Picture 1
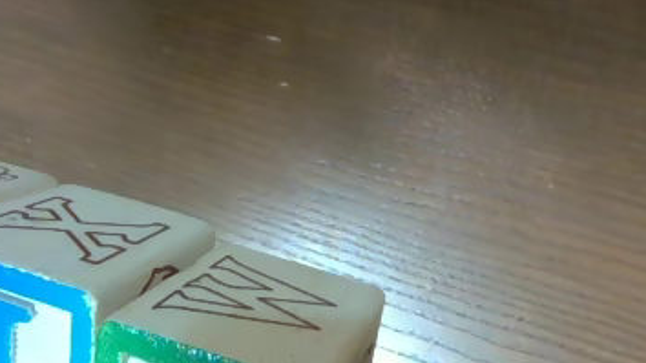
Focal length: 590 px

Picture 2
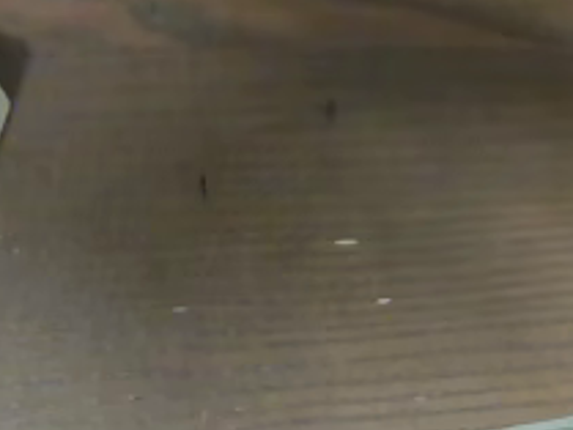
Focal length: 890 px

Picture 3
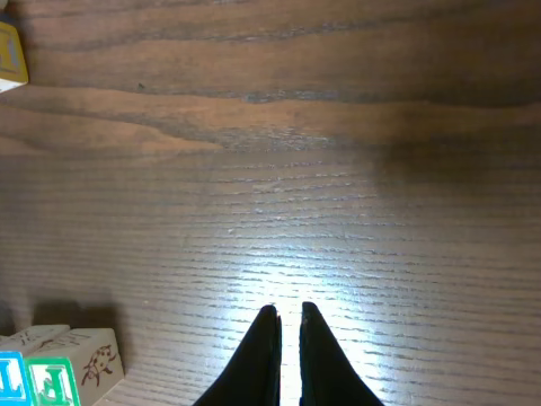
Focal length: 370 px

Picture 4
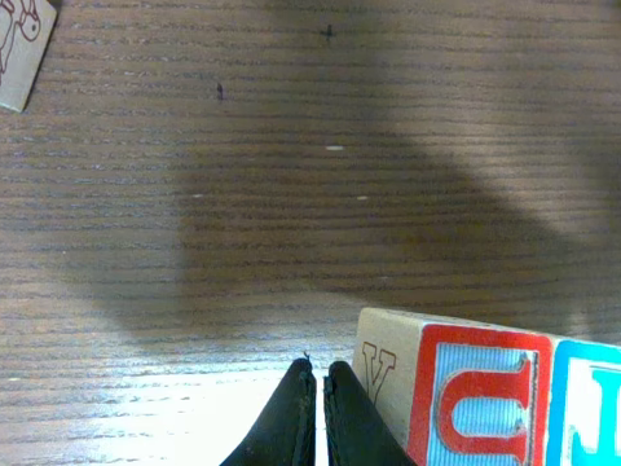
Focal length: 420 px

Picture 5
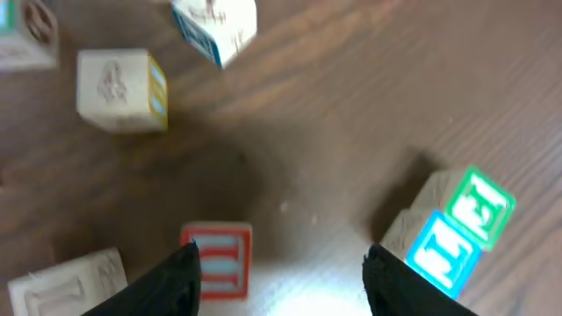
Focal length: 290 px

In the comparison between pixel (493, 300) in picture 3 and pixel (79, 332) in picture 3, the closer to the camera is pixel (493, 300) in picture 3.
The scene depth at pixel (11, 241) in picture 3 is 215 mm.
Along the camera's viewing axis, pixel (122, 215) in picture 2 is 224 mm out.
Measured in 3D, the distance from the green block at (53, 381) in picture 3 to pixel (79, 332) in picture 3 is 29 mm.
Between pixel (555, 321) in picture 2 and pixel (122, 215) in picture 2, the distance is 114 mm.
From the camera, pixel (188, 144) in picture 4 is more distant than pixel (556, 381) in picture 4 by 34 mm.
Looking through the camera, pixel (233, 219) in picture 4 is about 128 mm away.
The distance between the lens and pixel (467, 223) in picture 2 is 232 mm.
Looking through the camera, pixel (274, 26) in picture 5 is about 175 mm away.
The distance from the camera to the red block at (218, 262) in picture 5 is 119 mm.
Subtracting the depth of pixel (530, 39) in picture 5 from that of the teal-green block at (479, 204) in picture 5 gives -59 mm.
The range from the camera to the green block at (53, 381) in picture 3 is 175 mm.
